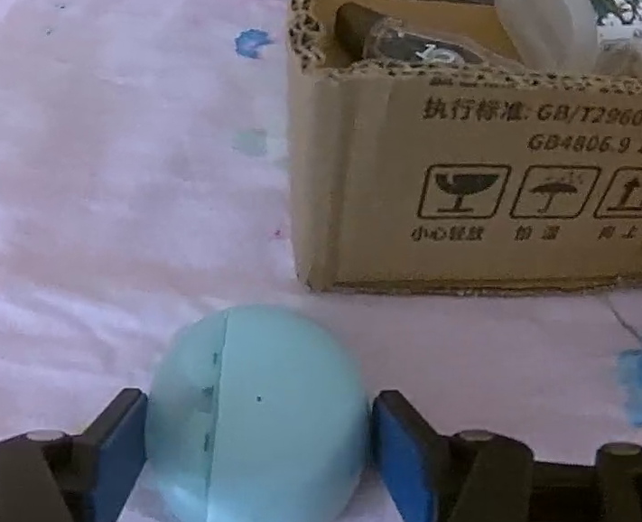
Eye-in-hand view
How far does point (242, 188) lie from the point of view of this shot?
~21.0 cm
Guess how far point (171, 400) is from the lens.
~13.8 cm
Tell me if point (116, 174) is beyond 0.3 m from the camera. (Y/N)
N
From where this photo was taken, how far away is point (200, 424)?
~13.4 cm
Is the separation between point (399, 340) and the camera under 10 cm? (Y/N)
N
